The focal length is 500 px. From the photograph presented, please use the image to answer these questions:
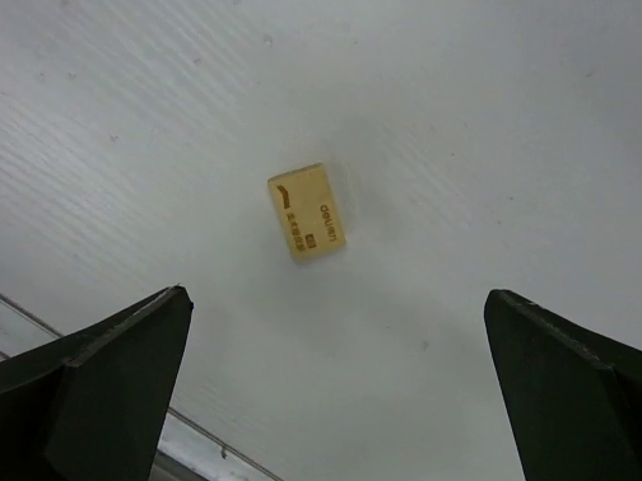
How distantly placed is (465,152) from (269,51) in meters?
0.085

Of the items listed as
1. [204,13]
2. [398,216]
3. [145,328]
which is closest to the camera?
[145,328]

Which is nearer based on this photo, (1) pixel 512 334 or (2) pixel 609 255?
(1) pixel 512 334

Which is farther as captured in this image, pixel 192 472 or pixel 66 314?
pixel 192 472

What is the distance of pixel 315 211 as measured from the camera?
19.0cm

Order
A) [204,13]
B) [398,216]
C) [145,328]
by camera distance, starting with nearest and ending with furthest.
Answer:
[145,328] → [204,13] → [398,216]

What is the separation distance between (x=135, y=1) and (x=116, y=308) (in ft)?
0.387

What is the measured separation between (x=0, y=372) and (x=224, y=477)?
0.171 metres

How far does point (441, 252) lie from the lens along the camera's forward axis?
20.9cm

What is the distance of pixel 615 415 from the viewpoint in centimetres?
7.8

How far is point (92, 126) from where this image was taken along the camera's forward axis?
0.187 m

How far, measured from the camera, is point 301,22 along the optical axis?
0.182 m

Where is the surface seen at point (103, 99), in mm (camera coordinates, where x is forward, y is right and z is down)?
(185, -80, -52)

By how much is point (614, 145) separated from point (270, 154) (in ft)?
0.461

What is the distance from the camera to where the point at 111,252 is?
7.89 inches

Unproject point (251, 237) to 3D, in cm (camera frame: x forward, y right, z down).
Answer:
(20.2, -2.8, -0.1)

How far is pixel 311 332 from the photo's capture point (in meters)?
0.215

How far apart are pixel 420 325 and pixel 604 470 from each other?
136 millimetres

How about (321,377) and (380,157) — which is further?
(321,377)

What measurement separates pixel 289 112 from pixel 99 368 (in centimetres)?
12.2

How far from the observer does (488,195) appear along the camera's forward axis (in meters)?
0.204

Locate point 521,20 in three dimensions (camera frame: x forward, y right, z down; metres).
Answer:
(0.186, 0.076, -0.084)

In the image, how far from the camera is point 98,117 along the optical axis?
0.186m
